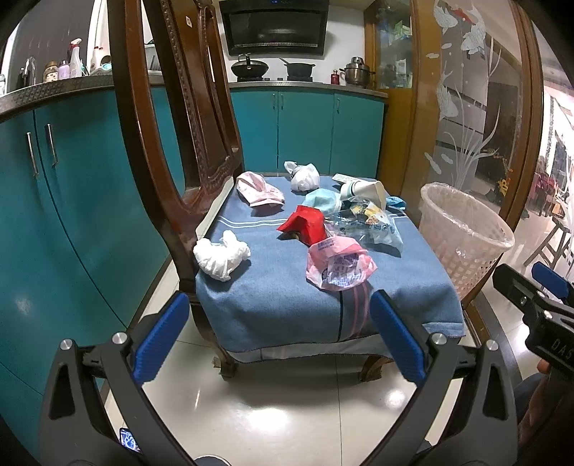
What's the distance to the point at (377, 74) from the camera position? Roughly is fine. Spell it out.
One hundred fifty-three centimetres.
Find the depth of the point at (390, 285). Roughly is fine. Spell it out.
Twenty-seven centimetres.
Give me the range from the camera to the point at (461, 275). Roughly is fine. Spell it out.
Thirty-five centimetres.
distance from camera to the point at (300, 258)? Roughly is fine. Spell it out.
Thirty-three centimetres.
Nearer to camera: the point at (158, 347), or the point at (290, 376)?
The point at (158, 347).
Is the point at (335, 298) less than 10 centimetres from the camera? True or false?
False.
What distance is there between the point at (290, 376) and the point at (300, 258)? Roughly is fine. Spell it out.
Forty-two centimetres.
